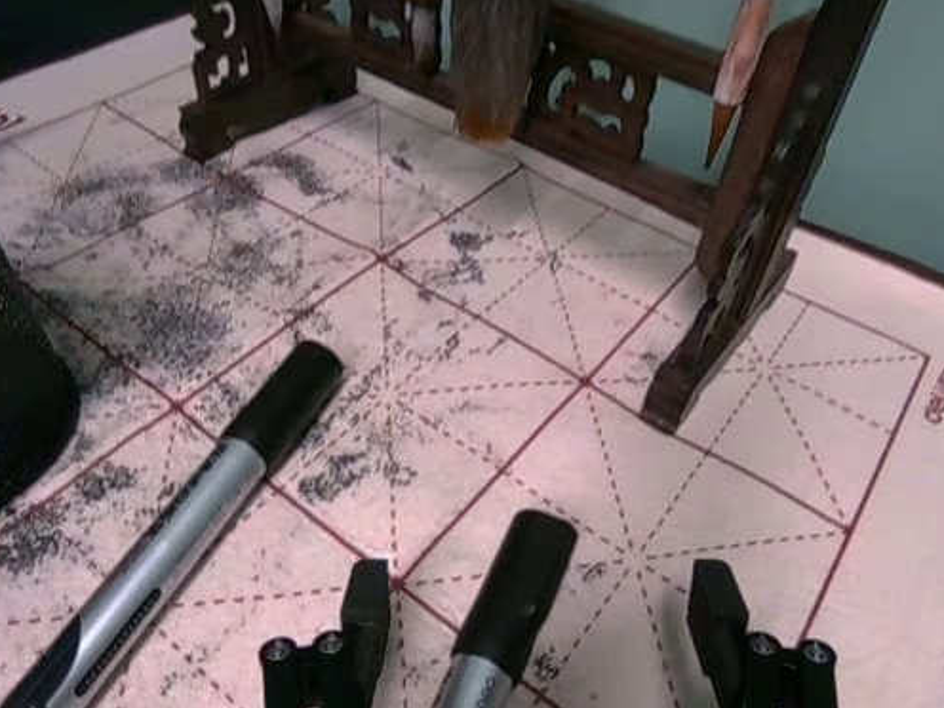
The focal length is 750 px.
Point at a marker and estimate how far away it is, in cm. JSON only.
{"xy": [56, 693], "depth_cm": 17.4}
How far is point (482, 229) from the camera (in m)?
0.330
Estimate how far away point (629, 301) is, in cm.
30.3
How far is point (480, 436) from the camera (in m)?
0.250
